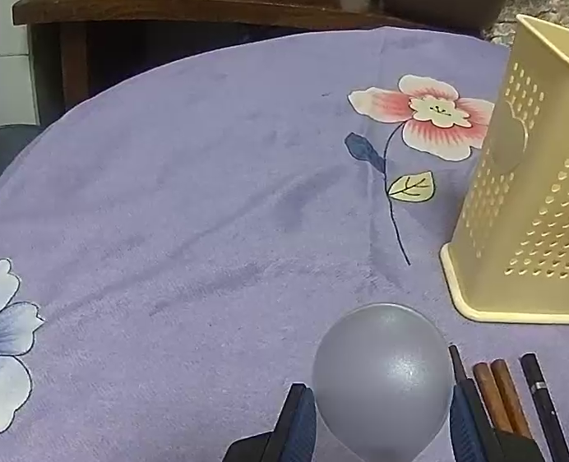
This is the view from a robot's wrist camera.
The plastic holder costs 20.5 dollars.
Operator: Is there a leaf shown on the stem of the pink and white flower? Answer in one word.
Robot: Yes
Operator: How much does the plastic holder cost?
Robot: The plastic holder costs 20.5 dollars.
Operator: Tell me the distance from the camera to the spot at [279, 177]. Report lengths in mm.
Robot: 343
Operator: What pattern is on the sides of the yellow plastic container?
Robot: Rows of small holes
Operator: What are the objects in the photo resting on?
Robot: They are on a table covered with a purple cloth that has flower designs.
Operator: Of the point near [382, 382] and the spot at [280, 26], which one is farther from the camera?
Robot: spot at [280, 26]
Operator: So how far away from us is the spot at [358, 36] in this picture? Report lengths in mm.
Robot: 551
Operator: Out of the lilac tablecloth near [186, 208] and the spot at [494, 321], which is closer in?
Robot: spot at [494, 321]
